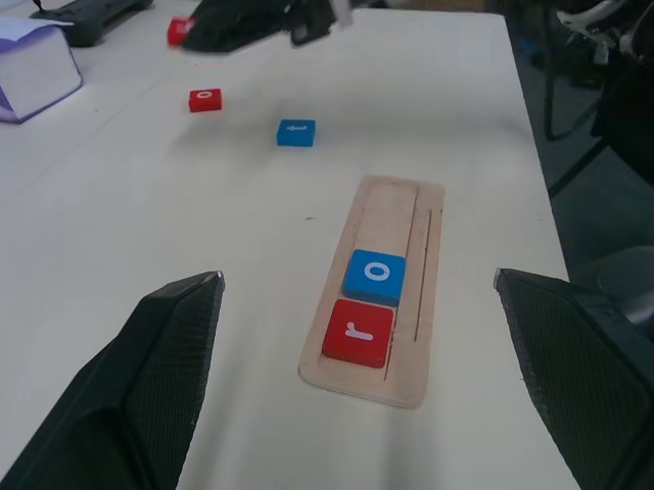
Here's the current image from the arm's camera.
In the camera's frame, with x right, y down, z forward, what is the (x, y, z) position of the blue tile in centimeters? Answer: 2.6, 1.5, 21.1
